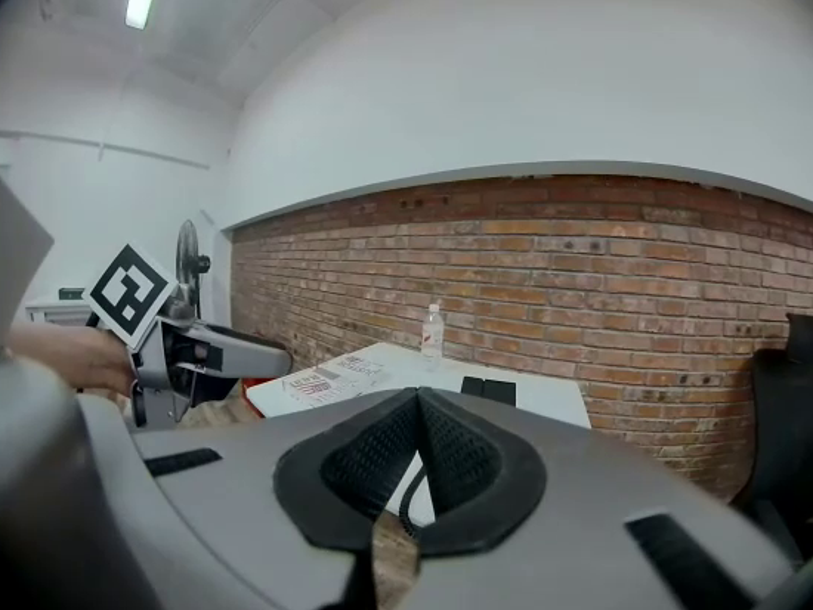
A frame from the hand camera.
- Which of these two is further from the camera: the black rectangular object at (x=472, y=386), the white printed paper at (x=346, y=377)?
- That would be the white printed paper.
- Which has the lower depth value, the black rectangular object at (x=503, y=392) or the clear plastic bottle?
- The black rectangular object is closest.
